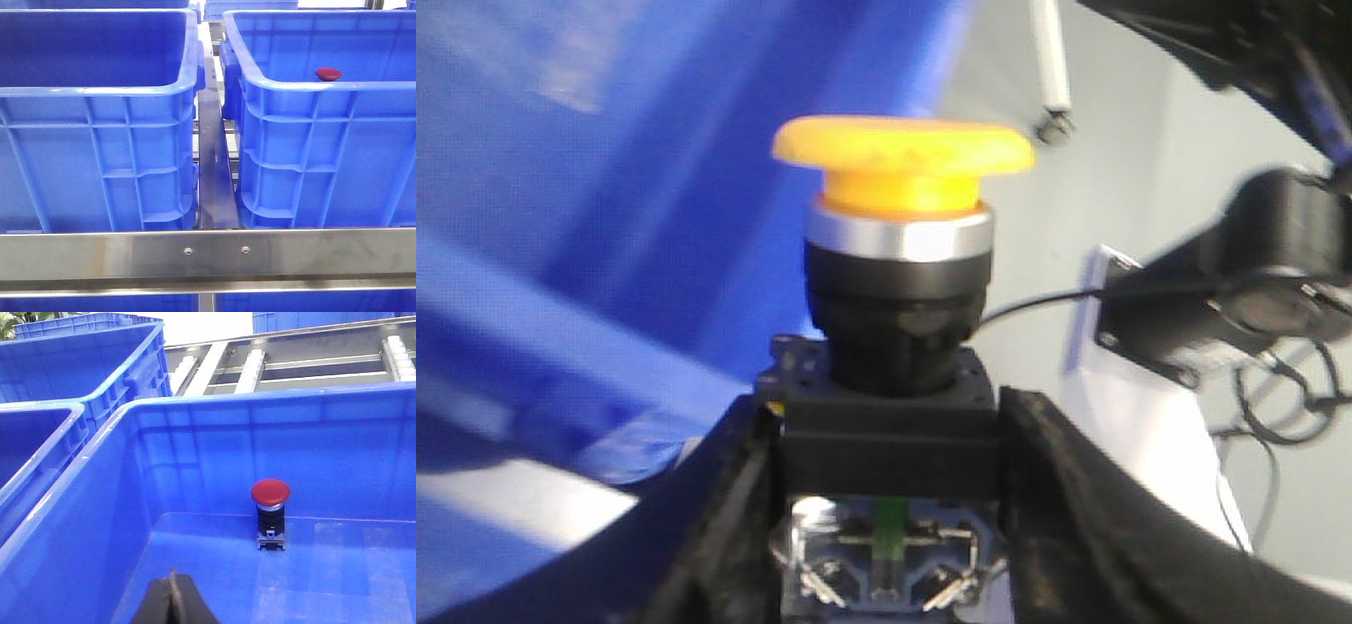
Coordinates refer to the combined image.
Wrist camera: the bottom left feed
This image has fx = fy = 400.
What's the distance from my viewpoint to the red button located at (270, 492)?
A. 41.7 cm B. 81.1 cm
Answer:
A
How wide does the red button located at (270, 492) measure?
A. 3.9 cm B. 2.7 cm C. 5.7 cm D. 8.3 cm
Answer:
A
